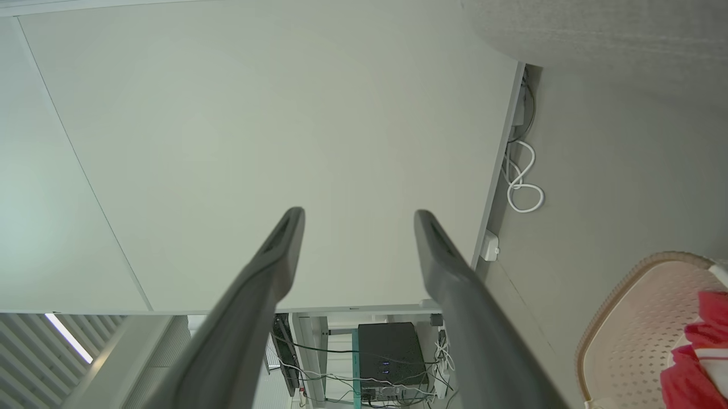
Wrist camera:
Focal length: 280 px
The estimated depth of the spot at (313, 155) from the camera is 748 mm.
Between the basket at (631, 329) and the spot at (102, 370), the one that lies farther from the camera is the spot at (102, 370).
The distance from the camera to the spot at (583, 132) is 568 mm.
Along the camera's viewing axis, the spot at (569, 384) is 601 mm out.
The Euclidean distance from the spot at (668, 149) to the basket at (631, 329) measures 281 mm.
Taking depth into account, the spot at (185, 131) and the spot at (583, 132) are 921 mm apart.
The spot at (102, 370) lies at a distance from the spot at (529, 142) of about 4901 mm.
